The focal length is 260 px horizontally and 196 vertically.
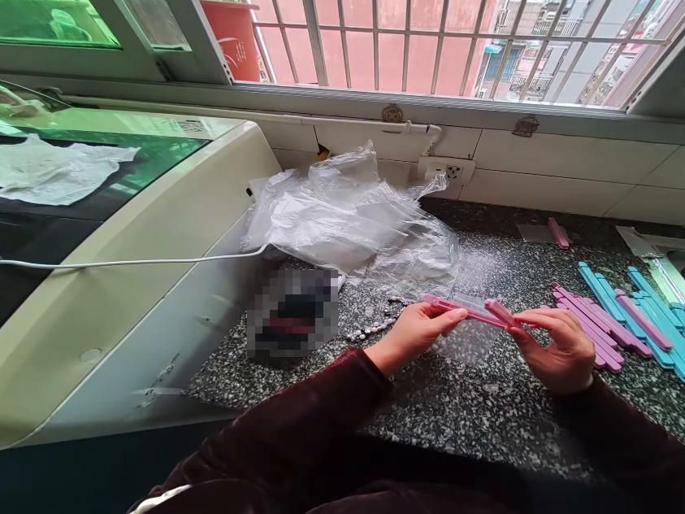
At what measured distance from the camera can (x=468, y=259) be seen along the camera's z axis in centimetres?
44.1

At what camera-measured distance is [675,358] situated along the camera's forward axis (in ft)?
0.840

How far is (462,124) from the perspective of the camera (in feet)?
1.462

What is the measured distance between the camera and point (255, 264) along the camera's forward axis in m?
0.462

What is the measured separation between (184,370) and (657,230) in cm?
95.0

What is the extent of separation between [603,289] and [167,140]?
2.410ft

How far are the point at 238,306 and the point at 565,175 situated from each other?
689 millimetres

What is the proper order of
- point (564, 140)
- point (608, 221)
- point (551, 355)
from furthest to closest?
point (608, 221)
point (564, 140)
point (551, 355)

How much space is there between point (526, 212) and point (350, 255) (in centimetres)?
44.1

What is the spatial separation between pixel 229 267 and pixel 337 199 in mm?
230

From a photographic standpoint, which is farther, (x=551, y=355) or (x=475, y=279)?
(x=475, y=279)

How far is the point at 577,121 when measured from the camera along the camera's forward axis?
0.370m

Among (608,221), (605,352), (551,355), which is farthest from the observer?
(608,221)

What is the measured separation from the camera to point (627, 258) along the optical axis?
0.396m

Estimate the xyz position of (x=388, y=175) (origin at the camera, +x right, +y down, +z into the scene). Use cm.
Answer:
(10.2, -23.5, 55.4)

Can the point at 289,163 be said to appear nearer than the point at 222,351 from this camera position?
No

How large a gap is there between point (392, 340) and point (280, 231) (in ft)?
0.857

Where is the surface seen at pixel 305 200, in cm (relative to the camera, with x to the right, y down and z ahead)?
(-5.8, -12.5, 45.4)

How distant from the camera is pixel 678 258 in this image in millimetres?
375

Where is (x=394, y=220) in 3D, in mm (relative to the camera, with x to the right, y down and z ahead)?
(95, -88, 454)

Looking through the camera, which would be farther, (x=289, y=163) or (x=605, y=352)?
(x=289, y=163)

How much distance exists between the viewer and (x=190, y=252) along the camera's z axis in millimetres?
394

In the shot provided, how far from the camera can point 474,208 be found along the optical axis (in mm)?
561
